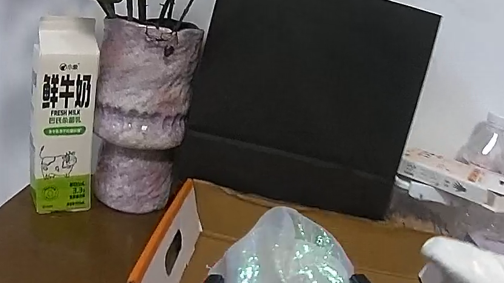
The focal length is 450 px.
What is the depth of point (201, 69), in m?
0.50
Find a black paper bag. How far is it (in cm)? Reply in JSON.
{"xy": [309, 98], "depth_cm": 50.8}
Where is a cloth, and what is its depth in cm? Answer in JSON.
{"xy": [491, 280], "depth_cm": 15.6}
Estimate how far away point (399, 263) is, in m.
0.56
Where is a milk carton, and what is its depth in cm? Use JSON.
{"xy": [63, 128], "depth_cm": 47.8}
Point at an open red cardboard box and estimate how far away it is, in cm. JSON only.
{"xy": [170, 256], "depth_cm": 41.8}
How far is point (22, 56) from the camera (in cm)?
60.0
